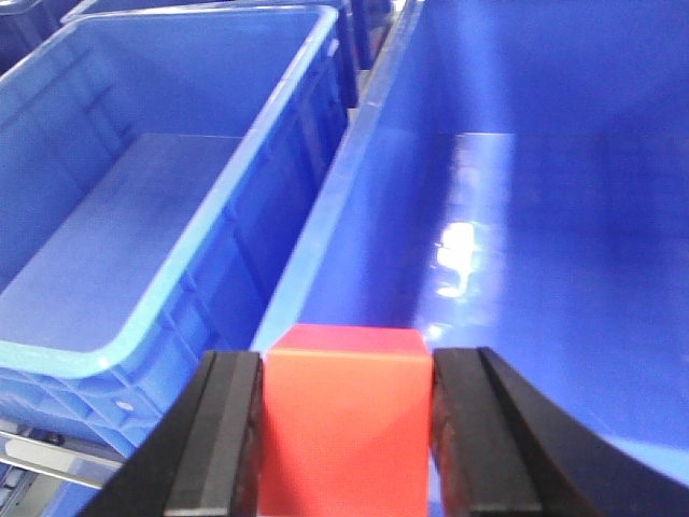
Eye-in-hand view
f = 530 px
Q: Taking depth into account, what's the distance between pixel (x=308, y=145) and the red cube at (x=345, y=421)? Use metres. Answer in JSON.
A: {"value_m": 0.413}
Q: How far away does pixel (x=362, y=381) sit from the point where this was shot? Use metres. Answer in JSON.
A: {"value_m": 0.102}
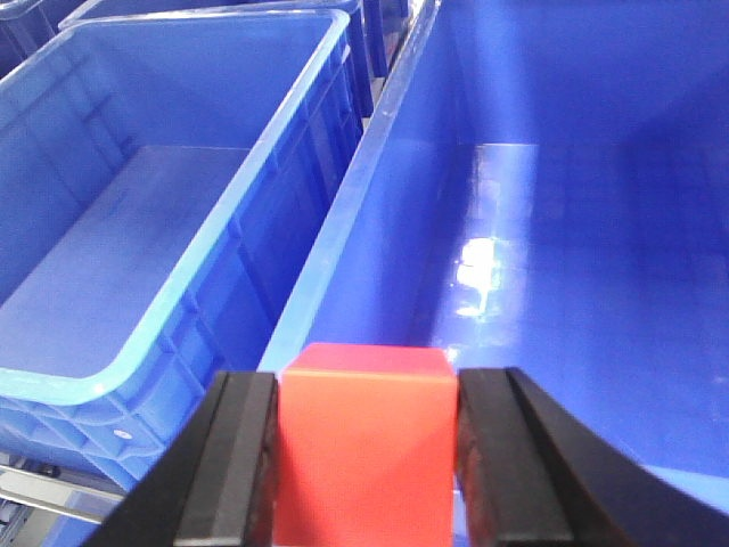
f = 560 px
Q: Taking depth into account, what's the distance between the blue crate at (x=592, y=228) and the crate floor at (x=484, y=268)? Use metres. Answer in JSON.
A: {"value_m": 0.107}
Q: How far away does the blue crate at (x=592, y=228) sit from the point where this was shot? Use metres. Answer in JSON.
A: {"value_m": 0.511}
